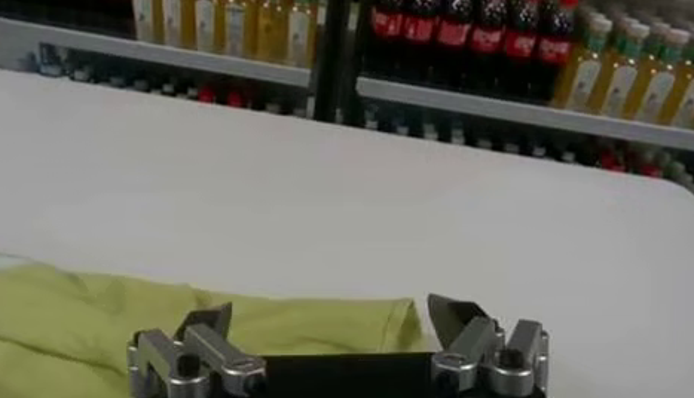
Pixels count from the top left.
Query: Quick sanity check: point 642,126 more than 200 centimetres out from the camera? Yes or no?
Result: no
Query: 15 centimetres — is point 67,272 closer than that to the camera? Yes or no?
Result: no
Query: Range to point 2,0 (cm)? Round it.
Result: 113 centimetres
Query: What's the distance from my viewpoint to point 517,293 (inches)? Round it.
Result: 16 inches
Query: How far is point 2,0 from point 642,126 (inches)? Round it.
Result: 59 inches
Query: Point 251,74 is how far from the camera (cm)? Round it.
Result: 112 centimetres
